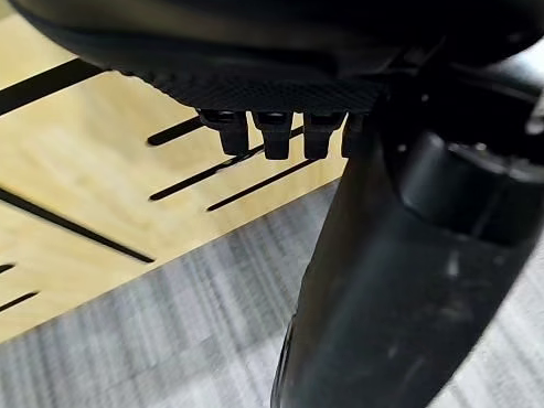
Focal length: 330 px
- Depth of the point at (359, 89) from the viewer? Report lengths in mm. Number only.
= 67
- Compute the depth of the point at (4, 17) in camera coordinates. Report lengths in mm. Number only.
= 169
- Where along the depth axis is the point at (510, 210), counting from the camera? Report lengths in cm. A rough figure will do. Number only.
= 4
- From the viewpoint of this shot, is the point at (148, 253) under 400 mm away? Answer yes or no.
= No
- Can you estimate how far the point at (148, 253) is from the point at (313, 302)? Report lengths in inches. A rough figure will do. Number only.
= 20
